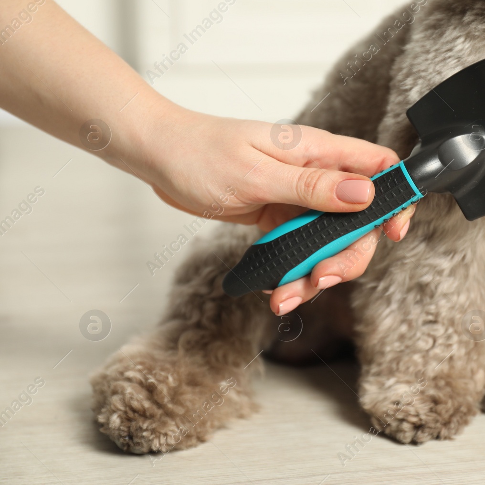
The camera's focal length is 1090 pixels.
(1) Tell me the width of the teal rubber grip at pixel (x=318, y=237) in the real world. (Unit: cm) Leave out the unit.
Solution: 2.7
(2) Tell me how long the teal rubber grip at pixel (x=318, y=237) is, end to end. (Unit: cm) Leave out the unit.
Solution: 11.6
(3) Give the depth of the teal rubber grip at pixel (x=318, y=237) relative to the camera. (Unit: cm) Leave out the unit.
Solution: 58.0
